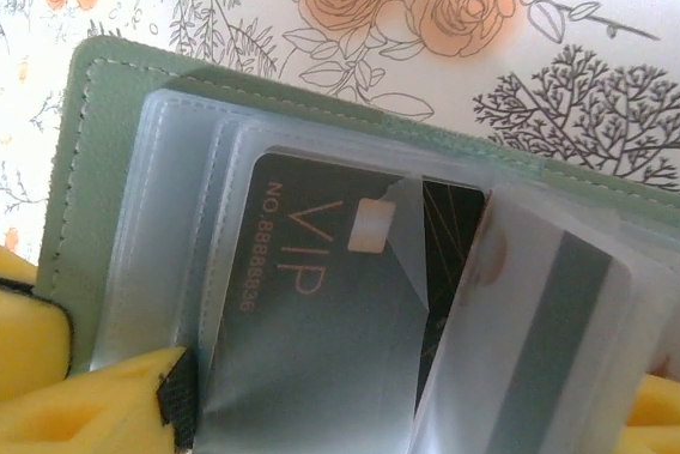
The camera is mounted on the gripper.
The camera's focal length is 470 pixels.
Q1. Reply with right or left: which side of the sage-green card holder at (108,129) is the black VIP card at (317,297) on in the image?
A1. Right

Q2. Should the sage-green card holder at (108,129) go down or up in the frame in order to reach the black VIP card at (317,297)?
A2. Down

